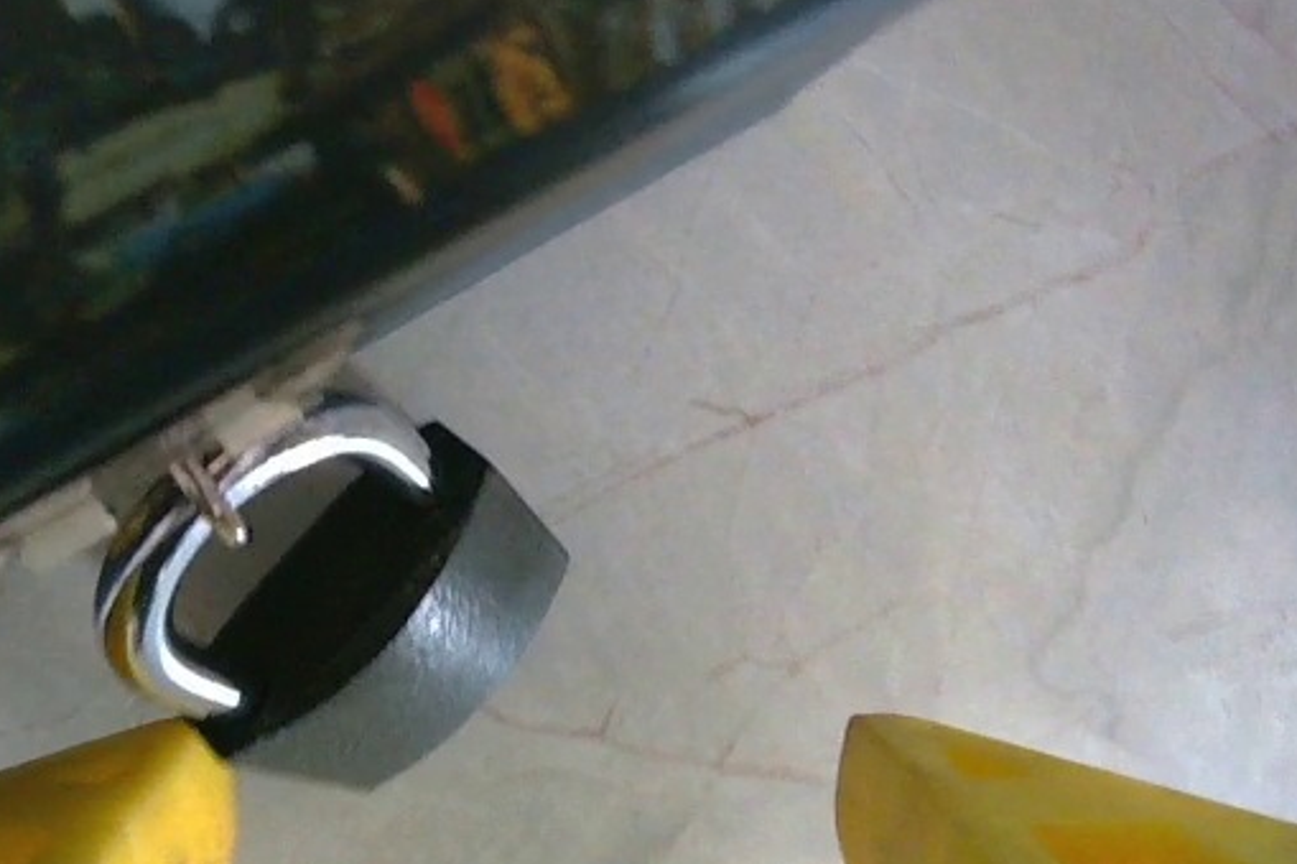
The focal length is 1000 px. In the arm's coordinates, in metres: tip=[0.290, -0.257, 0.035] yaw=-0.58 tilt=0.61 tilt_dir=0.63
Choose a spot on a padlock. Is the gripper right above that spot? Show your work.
Padlock: at (337, 607)
Where the gripper would land: (496, 734)
Error right in the picture ≈ -0.018 m
Error up in the picture ≈ 0.016 m
Picture right, in the arm's axes = (cos(yaw), sin(yaw)) = (cos(-0.58), sin(-0.58)) = (0.836, -0.548)
Picture up, in the arm's axes = (-sin(yaw), cos(yaw)) = (0.548, 0.836)
Move = error right × picture right + error up × picture up = -0.018 × (0.836, -0.548) + 0.016 × (0.548, 0.836) = (-0.006, 0.023) m
Goal = tip + move = (0.290, -0.257) + (-0.006, 0.023) = (0.284, -0.234) m
Distance to move = √((-0.006)² + 0.023²) = 0.024 m
Lined up (within 0.02 m)? 0.024 ≥ 0.02, so no
